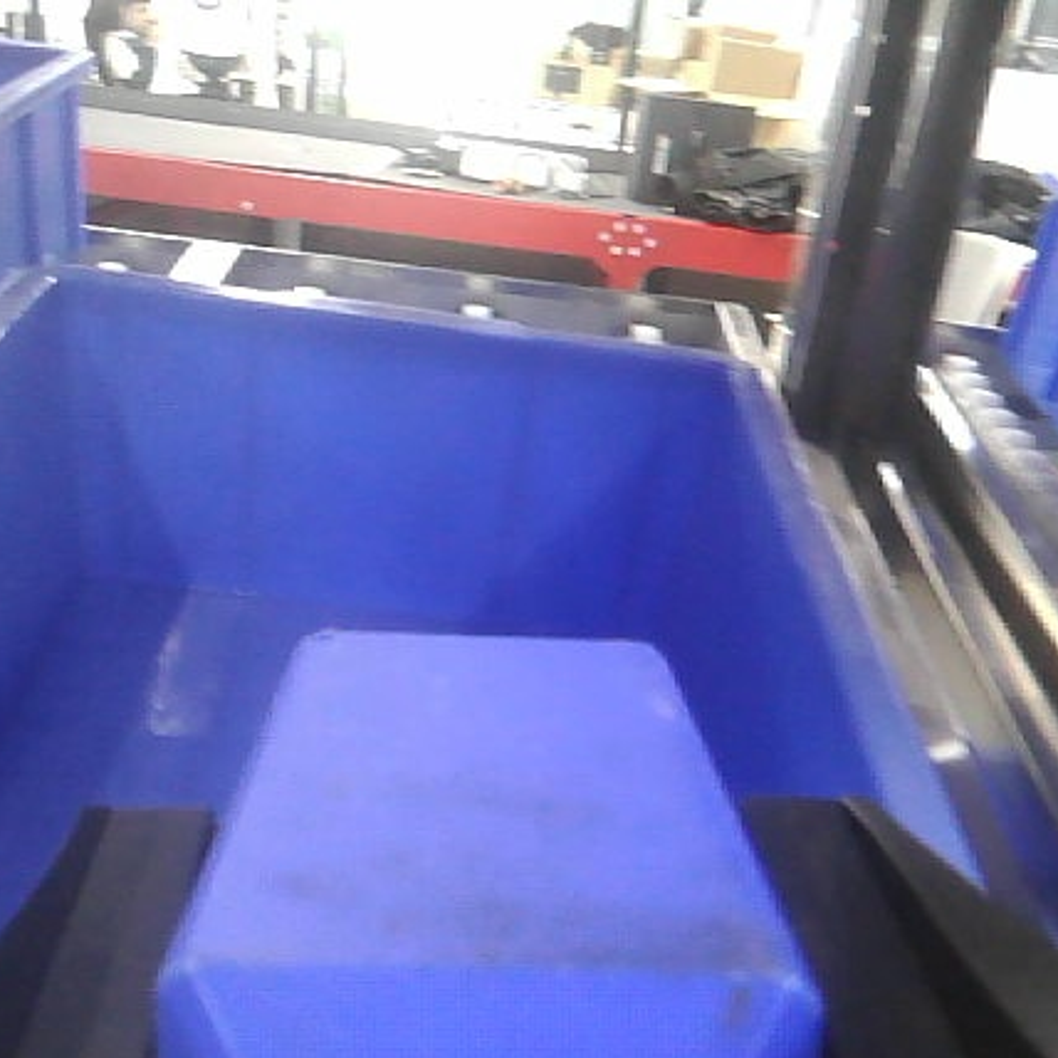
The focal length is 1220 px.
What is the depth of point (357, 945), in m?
0.077
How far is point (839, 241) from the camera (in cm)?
88.9
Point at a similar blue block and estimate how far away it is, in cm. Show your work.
Location: (483, 950)
Edge pixels: (191, 909), (777, 909)
Apparent size = 777 - 191 = 586 px
Physical size ≈ 3.9 cm
Depth = focal length · physical size / apparent size = 1220 · 3.9 / 586 = 8.1 cm
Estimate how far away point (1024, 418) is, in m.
0.968
